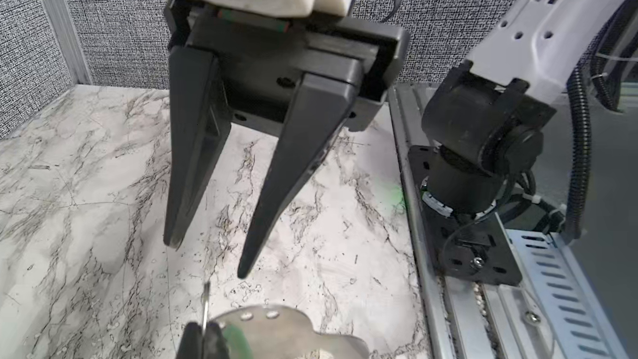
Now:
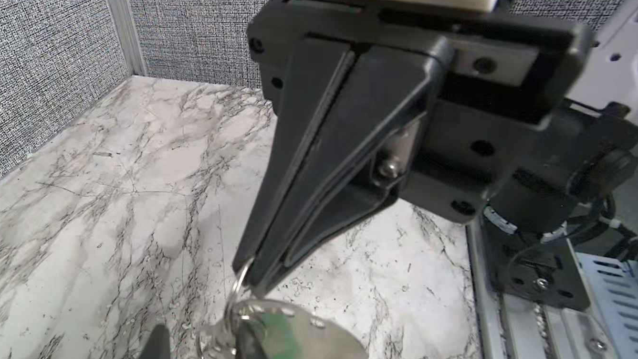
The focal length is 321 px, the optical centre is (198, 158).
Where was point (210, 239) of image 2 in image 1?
[154, 249]
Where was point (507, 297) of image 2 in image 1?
[448, 279]
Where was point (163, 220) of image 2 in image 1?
[103, 233]
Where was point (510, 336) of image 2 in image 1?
[454, 319]
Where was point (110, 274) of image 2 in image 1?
[41, 299]
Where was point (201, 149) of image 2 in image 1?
[147, 155]
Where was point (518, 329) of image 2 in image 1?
[460, 310]
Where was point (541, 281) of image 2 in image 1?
[477, 260]
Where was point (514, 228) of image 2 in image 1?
[450, 211]
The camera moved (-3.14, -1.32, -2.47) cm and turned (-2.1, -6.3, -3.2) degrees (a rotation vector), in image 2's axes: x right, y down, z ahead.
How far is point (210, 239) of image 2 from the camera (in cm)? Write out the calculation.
Match in image 1: (154, 249)
Lens distortion: small
Corrected for the turn = (154, 249) rotated by (2.1, 6.3, 3.2) degrees = (185, 234)
Parallax in x = 185 − 210 = -25 px
Pixels from centre = 185 − 198 = -13 px
Depth = (focal length × move right − pixels from centre × move ahead) / parallax = (321 × (-3.14) − (-13) × (-2.47)) / (-25) = (-1007.94 − 32.11) / (-25) = -1040.05 / (-25) = 41.6 cm
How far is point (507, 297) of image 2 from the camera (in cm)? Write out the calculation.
Match in image 1: (448, 279)
Lens distortion: small, but non-square pixels can throw off triangulation
Depth by eye ≈ 31.7 cm
